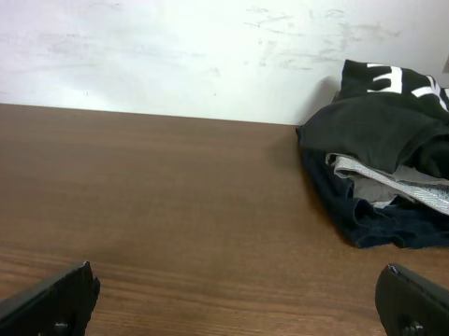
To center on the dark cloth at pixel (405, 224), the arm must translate right.
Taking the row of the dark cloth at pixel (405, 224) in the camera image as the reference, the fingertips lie below it.
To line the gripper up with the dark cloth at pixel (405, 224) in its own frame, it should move 19.0 centimetres right and 13.0 centimetres down.
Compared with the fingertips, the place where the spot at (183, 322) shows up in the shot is lower.
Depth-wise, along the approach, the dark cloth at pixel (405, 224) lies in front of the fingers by 21.3 centimetres.
